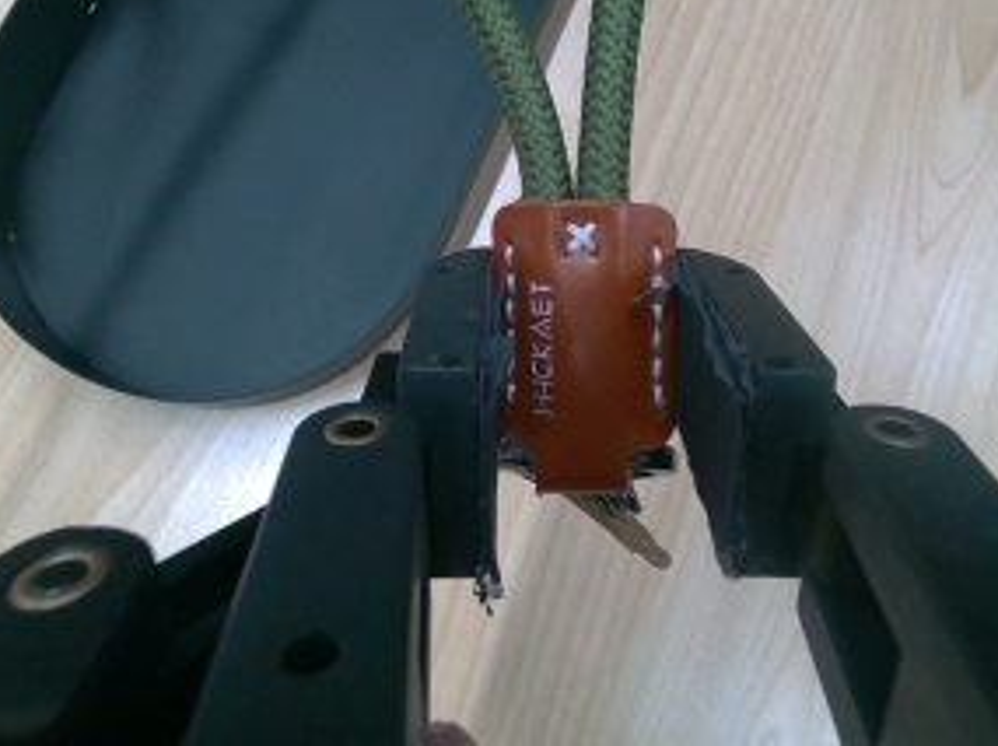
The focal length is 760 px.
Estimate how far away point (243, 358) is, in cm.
25.7
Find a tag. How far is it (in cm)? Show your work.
Location: (583, 250)
Endpoints: (584, 201), (584, 492)
Size in the image = 492 - 201 = 291 px
True size ≈ 3.8 cm
Depth = focal length * true size / size in the image = 760 * 3.8 / 291 = 9.9 cm
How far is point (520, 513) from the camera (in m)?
0.258
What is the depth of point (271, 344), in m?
0.259
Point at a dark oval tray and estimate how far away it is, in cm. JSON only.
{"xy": [229, 120], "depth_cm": 27.4}
